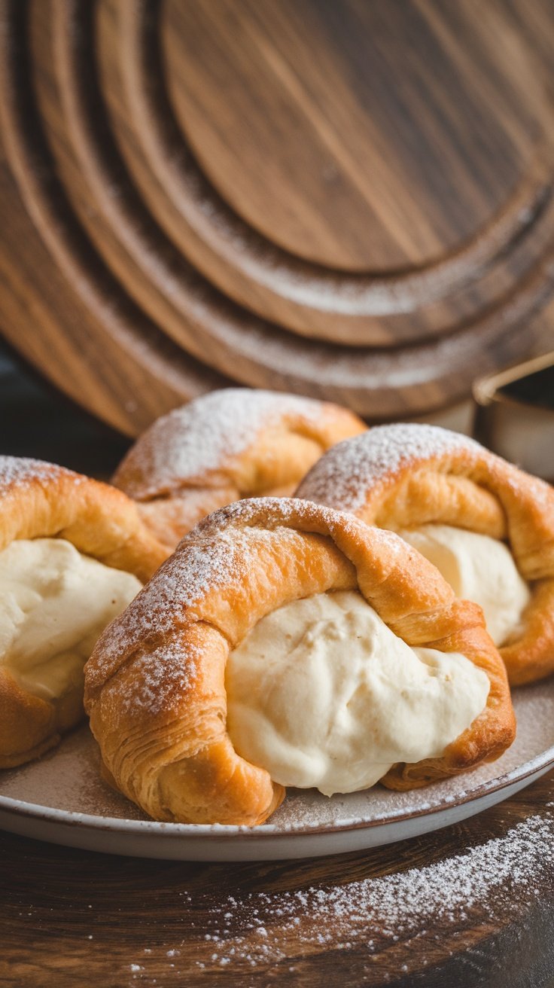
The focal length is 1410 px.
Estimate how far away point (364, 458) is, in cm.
39.6
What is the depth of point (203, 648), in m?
0.324
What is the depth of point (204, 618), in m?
0.328
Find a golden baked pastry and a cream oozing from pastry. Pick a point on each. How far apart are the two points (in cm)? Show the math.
Golden baked pastry: pixel (221, 614), depth ≈ 33.0 cm
Cream oozing from pastry: pixel (342, 696), depth ≈ 32.9 cm
Offset in the image plane ≈ 3.4 cm
Depth offset = 33.0 − 32.9 = 0.1 cm
Total distance = √(offset in the image plane² + depth offset²) = √(3.4² + 0.1²) = 3.4 cm
